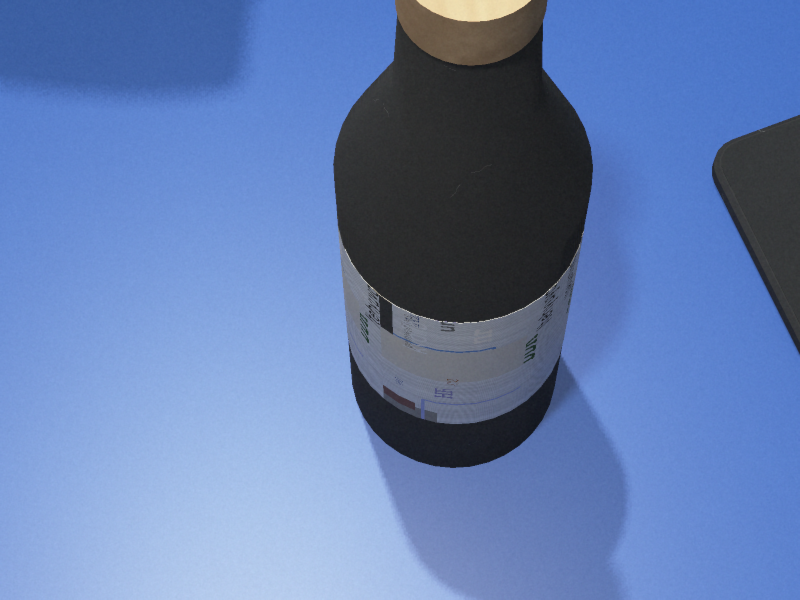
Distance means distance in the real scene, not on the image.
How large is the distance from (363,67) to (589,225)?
8.7 centimetres

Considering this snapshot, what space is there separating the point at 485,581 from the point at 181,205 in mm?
148

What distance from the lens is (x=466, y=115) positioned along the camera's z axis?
41.7 centimetres

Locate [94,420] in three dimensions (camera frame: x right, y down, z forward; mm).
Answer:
(-89, 35, 597)

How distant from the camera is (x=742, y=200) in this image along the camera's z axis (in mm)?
612

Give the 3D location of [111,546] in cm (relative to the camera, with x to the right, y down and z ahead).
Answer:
(-8.2, 7.0, 58.3)

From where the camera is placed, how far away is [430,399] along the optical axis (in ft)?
1.764

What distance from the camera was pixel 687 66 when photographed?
2.095 ft

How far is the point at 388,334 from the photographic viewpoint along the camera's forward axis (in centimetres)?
50.7

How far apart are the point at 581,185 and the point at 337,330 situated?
0.158 metres

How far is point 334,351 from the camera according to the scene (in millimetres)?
604

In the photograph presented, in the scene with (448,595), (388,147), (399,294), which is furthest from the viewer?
(448,595)

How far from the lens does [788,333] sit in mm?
605

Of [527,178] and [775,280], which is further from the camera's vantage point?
[775,280]

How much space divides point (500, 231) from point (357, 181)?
0.035 m

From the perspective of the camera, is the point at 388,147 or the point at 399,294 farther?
the point at 399,294

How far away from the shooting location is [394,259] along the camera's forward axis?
463 mm

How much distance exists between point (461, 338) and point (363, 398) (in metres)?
0.092

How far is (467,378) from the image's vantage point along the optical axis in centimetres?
52.0

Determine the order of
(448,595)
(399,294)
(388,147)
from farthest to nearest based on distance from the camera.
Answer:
(448,595) → (399,294) → (388,147)

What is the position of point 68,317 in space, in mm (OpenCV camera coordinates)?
(-98, 5, 609)

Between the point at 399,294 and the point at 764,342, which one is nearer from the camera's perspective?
the point at 399,294

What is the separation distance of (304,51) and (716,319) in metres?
0.153
